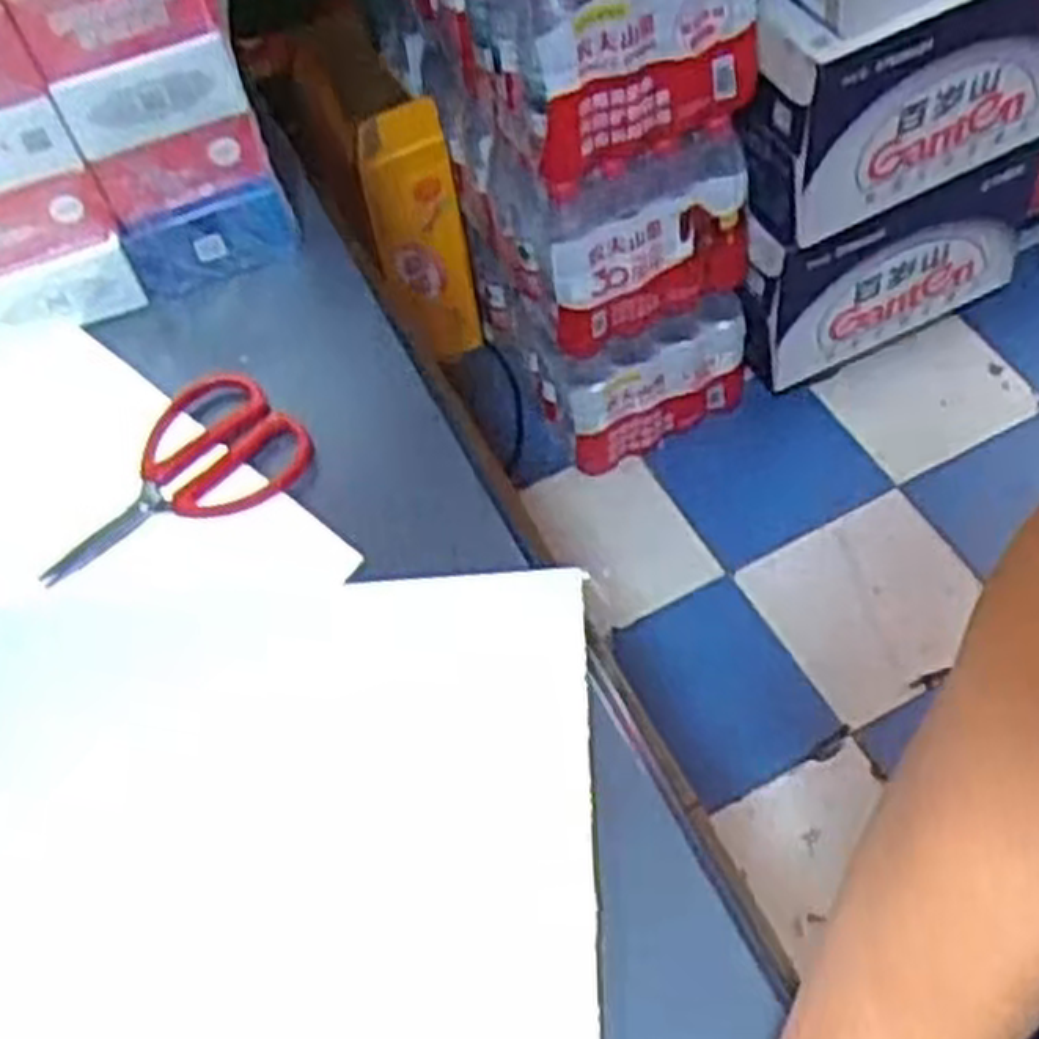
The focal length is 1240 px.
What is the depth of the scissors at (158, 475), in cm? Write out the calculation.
Opposite edges: (42, 574), (310, 468)
Real size parallel to the image plane ~ 15.2 cm
Size in the image = sqrt((310 - 42)**2 + (574 - 468)**2) = 288 px
Depth = focal length * real size / size in the image = 1240 * 15.2 / 288 = 65.4 cm
